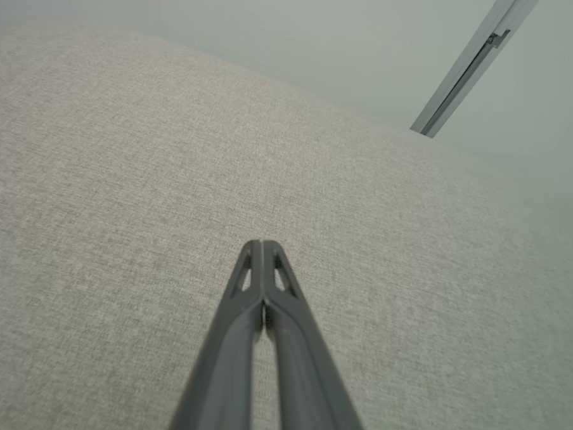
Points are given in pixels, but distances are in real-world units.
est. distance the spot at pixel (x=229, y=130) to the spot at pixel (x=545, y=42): 694 mm
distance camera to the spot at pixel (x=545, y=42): 602 mm
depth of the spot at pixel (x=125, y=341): 124 mm
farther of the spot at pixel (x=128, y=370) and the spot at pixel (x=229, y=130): the spot at pixel (x=229, y=130)
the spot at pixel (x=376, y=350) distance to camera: 159 mm
